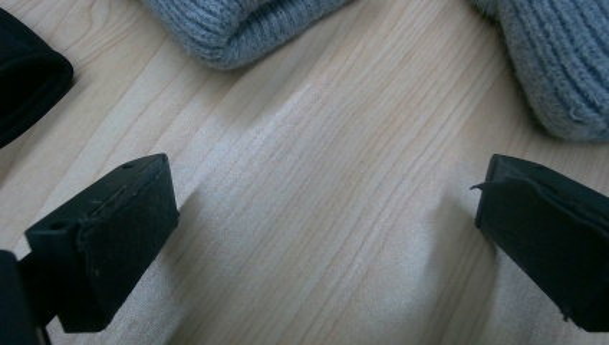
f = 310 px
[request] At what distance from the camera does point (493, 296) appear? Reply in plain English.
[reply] The distance from the camera to point (493, 296) comes out to 8.7 centimetres.
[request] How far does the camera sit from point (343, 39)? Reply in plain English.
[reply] The camera sees point (343, 39) at a depth of 12.4 centimetres.
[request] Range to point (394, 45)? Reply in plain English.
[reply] Point (394, 45) has a depth from the camera of 12.3 centimetres.
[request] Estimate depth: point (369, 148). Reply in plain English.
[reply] Point (369, 148) appears at a camera distance of 10.5 centimetres.
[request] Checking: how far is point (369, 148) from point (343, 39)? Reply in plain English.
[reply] The actual distance between point (369, 148) and point (343, 39) is close to 4.9 centimetres.
